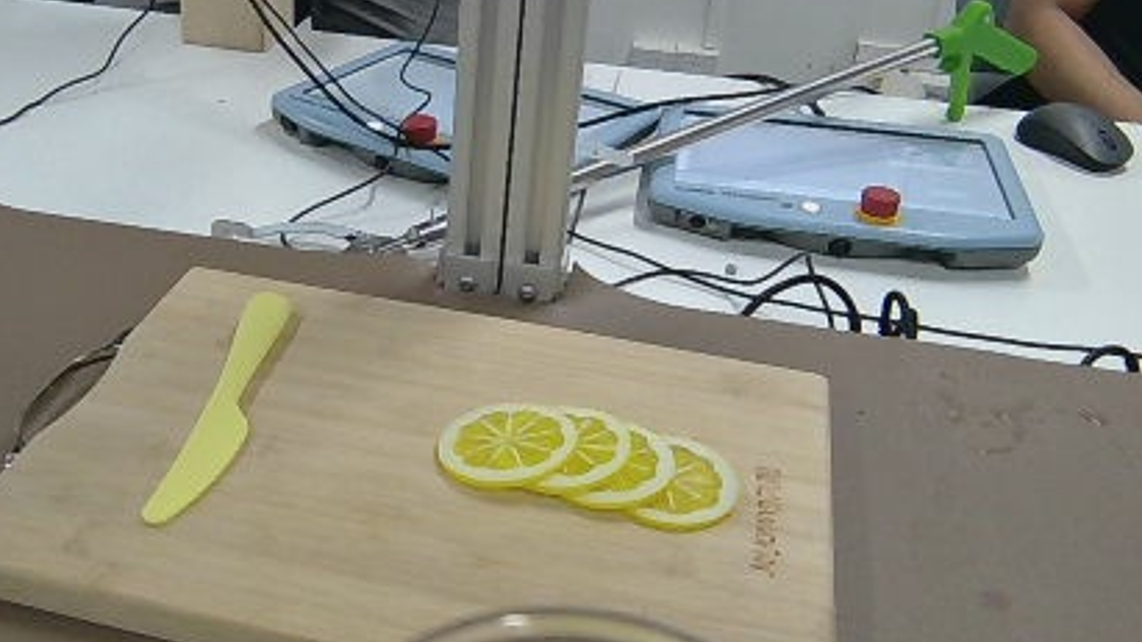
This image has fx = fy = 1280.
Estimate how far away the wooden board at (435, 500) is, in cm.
52.0
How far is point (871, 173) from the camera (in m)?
1.053
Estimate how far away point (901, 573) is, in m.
0.517
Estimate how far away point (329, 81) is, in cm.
118.3
